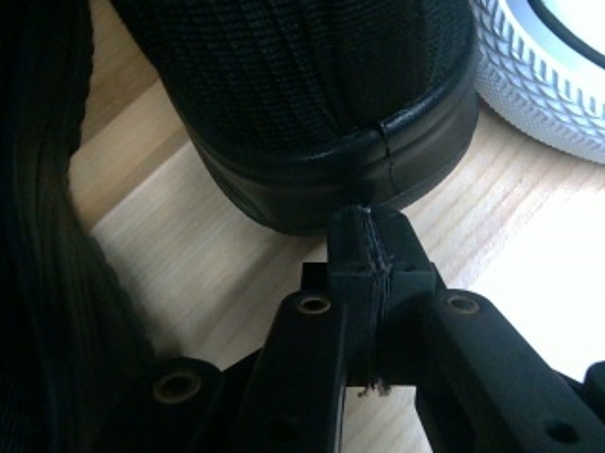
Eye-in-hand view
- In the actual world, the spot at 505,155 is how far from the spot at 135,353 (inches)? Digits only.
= 5.5
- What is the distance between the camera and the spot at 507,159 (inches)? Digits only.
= 5.4
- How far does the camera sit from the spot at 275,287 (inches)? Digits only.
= 5.4
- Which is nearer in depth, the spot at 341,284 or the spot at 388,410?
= spot at 341,284
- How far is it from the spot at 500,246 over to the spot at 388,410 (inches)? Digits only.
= 2.5
